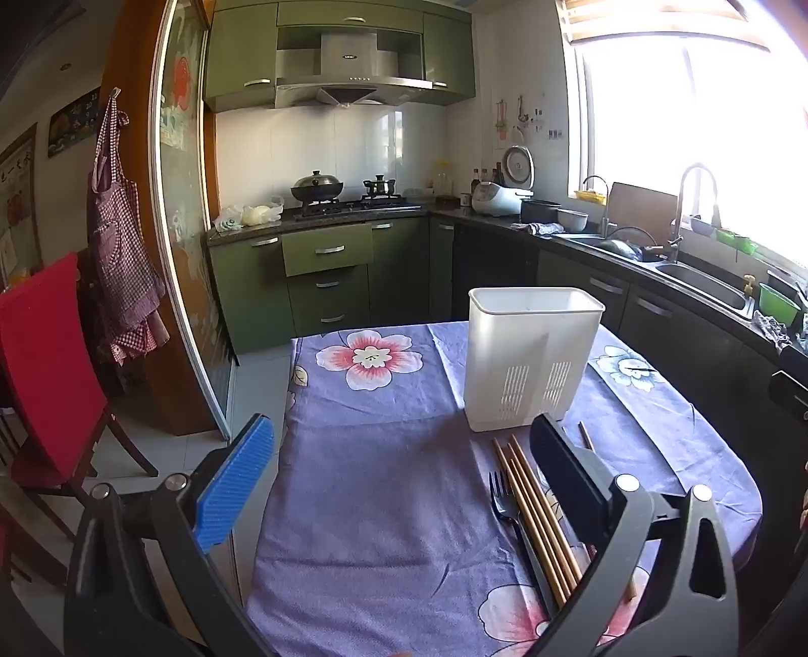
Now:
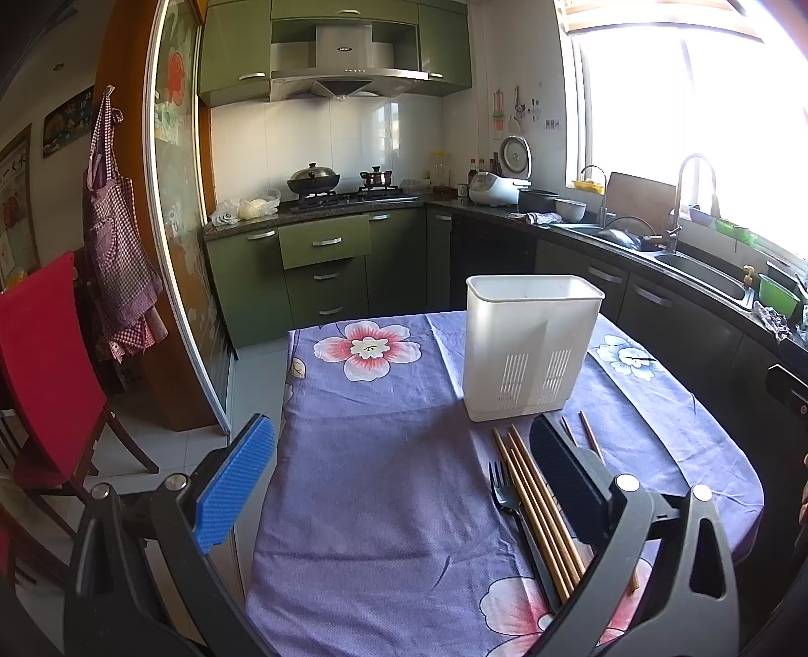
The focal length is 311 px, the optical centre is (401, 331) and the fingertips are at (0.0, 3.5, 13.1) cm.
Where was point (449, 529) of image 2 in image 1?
[449, 537]
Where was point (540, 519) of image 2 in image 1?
[539, 528]
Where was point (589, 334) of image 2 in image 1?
[590, 346]
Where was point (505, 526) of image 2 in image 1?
[505, 534]
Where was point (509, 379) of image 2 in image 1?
[510, 390]
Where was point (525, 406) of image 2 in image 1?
[525, 416]
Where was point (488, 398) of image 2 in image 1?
[488, 408]
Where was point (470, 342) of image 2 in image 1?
[472, 353]
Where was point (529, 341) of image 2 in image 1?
[530, 353]
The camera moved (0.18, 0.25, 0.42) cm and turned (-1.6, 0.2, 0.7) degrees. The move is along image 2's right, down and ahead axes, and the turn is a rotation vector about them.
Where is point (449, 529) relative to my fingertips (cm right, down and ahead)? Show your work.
In image 1: (449, 537)
Lens distortion: too large to triangulate
Depth by eye ≈ 23.2 cm
Right of the camera ≈ 4.3 cm
Down from the camera ≈ 17.5 cm
Offset = (right, down, depth) - fingertips = (4.3, 17.5, 23.2) - (0.0, 3.5, 13.1) = (4.3, 14.0, 10.1) cm
Between the fingers? no
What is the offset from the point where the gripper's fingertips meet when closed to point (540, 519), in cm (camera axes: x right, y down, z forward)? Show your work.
In image 1: (539, 528)
Lens distortion: too large to triangulate
Depth by eye ≈ 22.6 cm
Right of the camera ≈ 12.8 cm
Down from the camera ≈ 17.3 cm
Offset = (right, down, depth) - fingertips = (12.8, 17.3, 22.6) - (0.0, 3.5, 13.1) = (12.8, 13.8, 9.5) cm
Between the fingers? no
